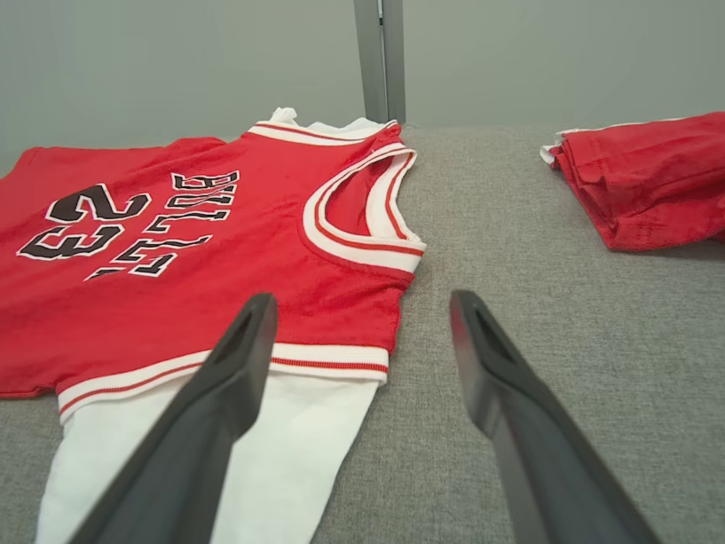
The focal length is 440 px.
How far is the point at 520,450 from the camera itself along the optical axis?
7.1 centimetres

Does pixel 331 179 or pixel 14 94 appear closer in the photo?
pixel 331 179

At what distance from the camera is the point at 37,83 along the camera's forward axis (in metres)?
0.798

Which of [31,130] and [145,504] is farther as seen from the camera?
[31,130]

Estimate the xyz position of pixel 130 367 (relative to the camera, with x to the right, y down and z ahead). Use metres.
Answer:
(-0.113, 0.047, 0.209)

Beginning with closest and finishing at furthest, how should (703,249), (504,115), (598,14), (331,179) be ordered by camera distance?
(703,249) → (331,179) → (598,14) → (504,115)

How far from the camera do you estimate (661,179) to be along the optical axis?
243 mm

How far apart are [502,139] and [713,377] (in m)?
0.258

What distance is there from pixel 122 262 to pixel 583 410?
0.918ft

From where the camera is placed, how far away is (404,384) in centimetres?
20.2

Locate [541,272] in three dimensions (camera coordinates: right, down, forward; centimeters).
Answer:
(9.9, 0.0, 24.6)

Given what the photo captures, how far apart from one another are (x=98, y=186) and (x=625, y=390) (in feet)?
1.289

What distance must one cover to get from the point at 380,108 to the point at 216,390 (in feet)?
2.403

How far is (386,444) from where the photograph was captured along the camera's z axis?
0.603ft

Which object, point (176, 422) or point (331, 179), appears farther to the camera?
point (331, 179)

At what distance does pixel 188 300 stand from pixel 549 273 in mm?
203

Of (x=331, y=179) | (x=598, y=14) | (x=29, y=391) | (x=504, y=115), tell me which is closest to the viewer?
(x=29, y=391)

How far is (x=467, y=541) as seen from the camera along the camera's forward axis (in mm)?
158

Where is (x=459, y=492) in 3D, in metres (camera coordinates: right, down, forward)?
(0.037, 0.085, 0.169)

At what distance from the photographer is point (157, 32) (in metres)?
0.707

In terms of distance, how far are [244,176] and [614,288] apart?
276 mm

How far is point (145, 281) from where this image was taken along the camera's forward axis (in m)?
0.258

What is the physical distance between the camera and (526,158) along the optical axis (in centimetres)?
35.3
